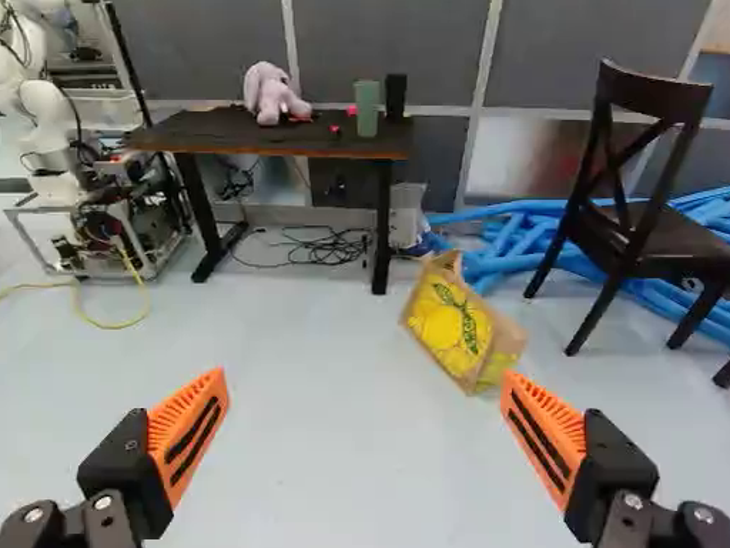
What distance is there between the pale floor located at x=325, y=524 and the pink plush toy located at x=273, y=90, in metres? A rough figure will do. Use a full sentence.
The pink plush toy located at x=273, y=90 lies at a distance from the pale floor located at x=325, y=524 of about 1.5 m.
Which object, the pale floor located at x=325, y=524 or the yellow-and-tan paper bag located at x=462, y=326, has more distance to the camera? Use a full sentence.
Between the pale floor located at x=325, y=524 and the yellow-and-tan paper bag located at x=462, y=326, the greater distance from the camera belongs to the yellow-and-tan paper bag.
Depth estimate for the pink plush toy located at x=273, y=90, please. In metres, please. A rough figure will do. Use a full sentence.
From where the picture was taken, the pink plush toy located at x=273, y=90 is about 1.4 m away.
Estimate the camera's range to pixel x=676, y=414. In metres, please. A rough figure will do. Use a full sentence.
Relative to the camera, pixel x=676, y=414 sits at a depth of 1.1 m.
